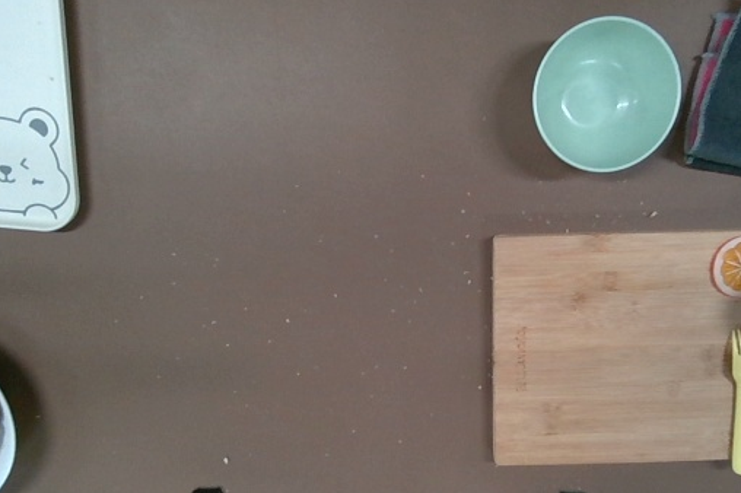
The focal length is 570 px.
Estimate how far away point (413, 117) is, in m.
0.512
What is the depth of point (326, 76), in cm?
50.4
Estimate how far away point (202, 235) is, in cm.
54.2
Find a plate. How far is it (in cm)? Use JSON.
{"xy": [0, 458], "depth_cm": 57.9}
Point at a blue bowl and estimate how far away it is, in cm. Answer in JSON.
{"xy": [607, 85], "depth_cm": 48.9}
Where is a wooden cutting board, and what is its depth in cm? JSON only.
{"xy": [613, 325], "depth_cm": 54.4}
